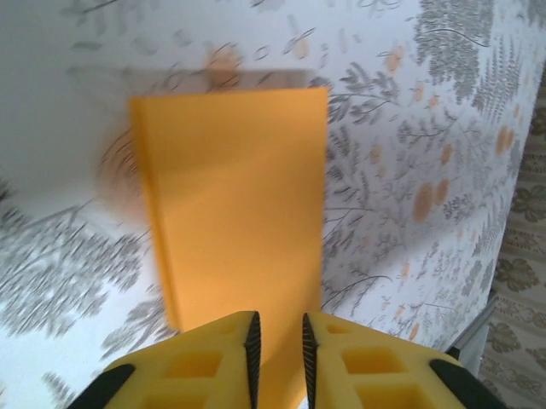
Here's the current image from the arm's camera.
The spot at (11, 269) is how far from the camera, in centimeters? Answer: Approximately 10.7 centimeters.
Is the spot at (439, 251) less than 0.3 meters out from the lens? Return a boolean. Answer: False
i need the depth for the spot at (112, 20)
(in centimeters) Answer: Approximately 11.0 centimeters.
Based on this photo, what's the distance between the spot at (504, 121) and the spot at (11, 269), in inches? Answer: Approximately 20.3 inches.
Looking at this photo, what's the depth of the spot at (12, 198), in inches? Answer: Approximately 4.1 inches.
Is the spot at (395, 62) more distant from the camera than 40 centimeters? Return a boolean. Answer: False
